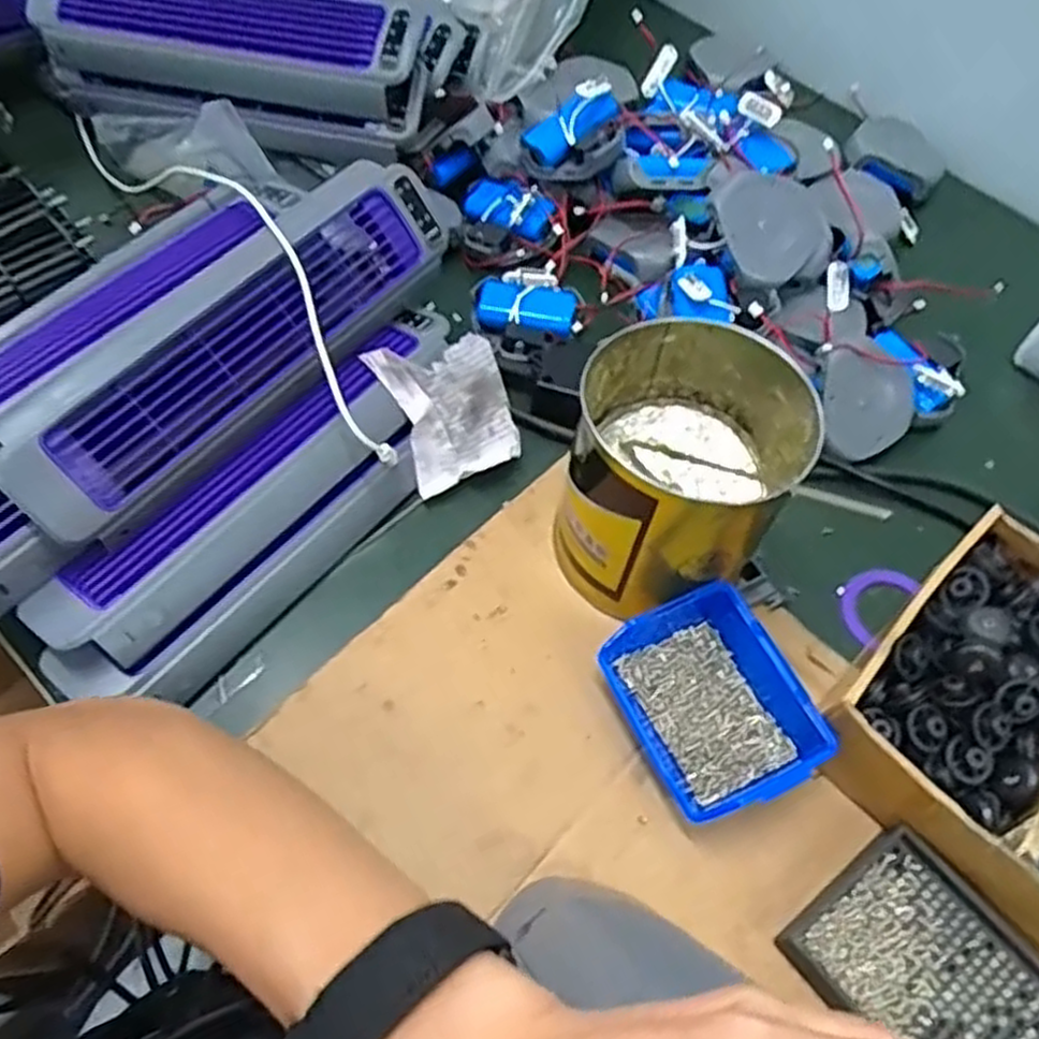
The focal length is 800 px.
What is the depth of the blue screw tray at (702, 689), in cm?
43.6
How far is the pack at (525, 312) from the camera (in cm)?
56.9
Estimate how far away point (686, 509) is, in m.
0.397
